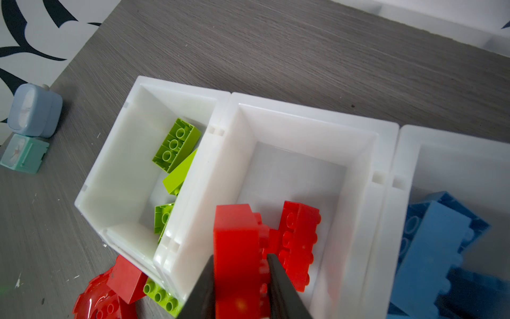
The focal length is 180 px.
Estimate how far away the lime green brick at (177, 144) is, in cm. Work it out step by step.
True span ~ 6.4 cm
Edge pixels: (163, 169), (190, 124)
Apparent span = sqrt((190 - 163)**2 + (169 - 124)**2) = 52 px
Depth = focal length * true span / apparent span = 180 * 6.4 / 52 = 22.2 cm
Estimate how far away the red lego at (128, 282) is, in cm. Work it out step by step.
True span ~ 4.5 cm
Edge pixels: (112, 269), (144, 295)
Apparent span = sqrt((144 - 112)**2 + (295 - 269)**2) = 41 px
Depth = focal length * true span / apparent span = 180 * 4.5 / 41 = 19.8 cm
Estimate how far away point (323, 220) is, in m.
0.175
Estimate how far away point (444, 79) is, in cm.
18.0
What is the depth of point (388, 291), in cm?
9.0
